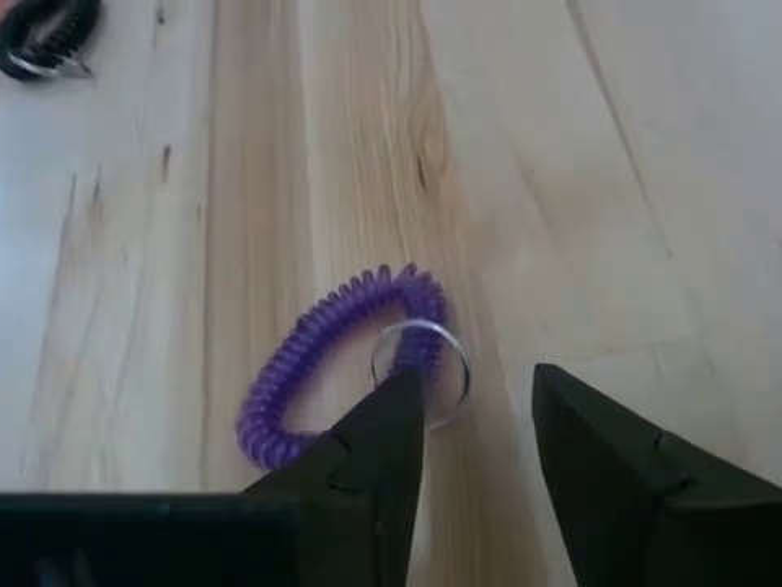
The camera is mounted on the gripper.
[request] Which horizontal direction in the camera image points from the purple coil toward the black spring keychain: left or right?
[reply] Left
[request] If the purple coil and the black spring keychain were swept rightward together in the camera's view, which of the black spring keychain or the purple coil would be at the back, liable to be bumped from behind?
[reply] The black spring keychain
